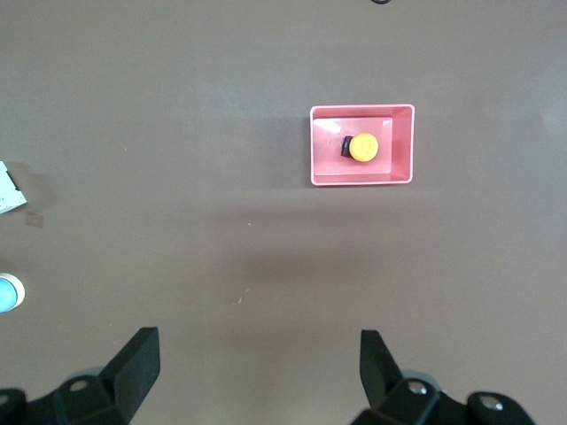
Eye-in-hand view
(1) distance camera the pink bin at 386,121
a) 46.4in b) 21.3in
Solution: b) 21.3in
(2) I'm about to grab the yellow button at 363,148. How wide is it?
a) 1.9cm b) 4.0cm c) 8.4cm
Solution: b) 4.0cm
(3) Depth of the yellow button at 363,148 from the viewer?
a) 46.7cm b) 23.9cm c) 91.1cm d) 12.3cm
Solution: a) 46.7cm
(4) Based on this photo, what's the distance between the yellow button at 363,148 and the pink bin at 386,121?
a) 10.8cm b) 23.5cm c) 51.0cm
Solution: a) 10.8cm
